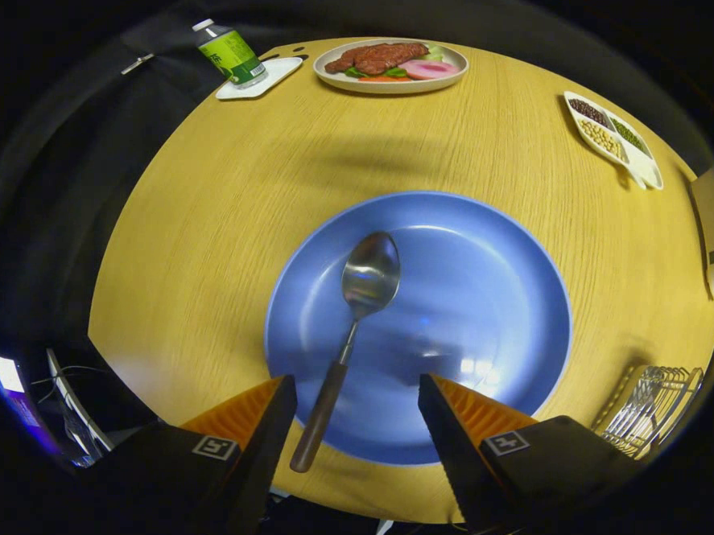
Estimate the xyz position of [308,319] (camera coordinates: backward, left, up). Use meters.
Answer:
(-0.172, 0.033, -0.040)

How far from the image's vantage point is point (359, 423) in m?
0.147

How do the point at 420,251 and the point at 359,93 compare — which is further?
the point at 359,93

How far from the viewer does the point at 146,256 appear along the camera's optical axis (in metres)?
0.233

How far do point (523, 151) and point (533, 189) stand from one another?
0.053 meters

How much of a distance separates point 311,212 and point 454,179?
0.119m

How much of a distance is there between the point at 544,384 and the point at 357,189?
21.6 centimetres

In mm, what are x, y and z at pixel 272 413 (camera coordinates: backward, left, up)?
(-96, 38, -74)

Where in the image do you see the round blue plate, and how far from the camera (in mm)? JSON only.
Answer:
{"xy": [480, 244], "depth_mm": 168}

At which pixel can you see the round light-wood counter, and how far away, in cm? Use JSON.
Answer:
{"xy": [222, 205], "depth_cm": 22.6}

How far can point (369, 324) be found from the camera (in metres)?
0.167

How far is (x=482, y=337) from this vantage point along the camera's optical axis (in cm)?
15.2

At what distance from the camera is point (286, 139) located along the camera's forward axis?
0.238 meters

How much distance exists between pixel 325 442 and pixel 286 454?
2.58 inches

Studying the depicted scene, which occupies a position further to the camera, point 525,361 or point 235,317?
point 235,317

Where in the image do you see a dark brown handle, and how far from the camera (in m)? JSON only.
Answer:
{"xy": [322, 411], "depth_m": 0.137}

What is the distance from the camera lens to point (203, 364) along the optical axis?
18.7 cm

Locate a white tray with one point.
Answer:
(274, 76)

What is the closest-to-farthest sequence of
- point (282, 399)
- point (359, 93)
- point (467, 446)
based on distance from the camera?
1. point (467, 446)
2. point (282, 399)
3. point (359, 93)

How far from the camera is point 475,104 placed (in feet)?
0.711

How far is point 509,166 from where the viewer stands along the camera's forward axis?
0.615ft

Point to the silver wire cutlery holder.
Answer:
[654, 411]
